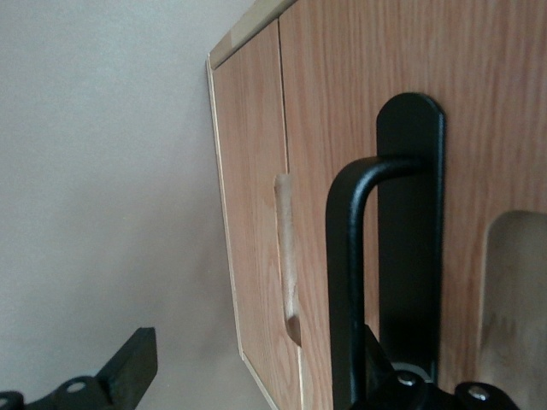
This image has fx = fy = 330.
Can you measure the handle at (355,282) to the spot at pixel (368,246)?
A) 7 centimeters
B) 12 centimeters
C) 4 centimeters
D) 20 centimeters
C

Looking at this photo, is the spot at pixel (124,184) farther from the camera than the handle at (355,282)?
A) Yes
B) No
A

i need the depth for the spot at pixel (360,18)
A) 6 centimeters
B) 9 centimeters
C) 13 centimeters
C

